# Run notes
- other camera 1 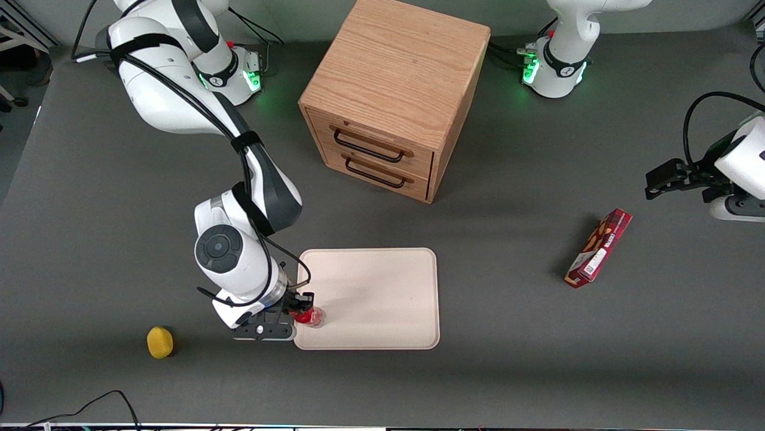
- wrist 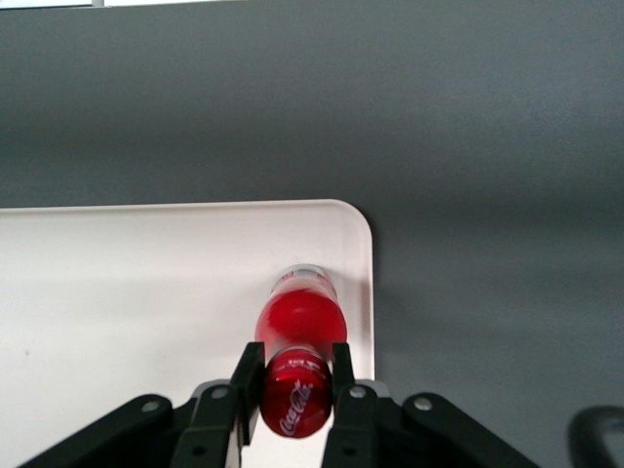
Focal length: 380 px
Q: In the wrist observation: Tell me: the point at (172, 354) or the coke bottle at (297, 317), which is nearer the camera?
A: the coke bottle at (297, 317)
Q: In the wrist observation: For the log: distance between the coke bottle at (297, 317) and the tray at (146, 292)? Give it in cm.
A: 20.2 centimeters
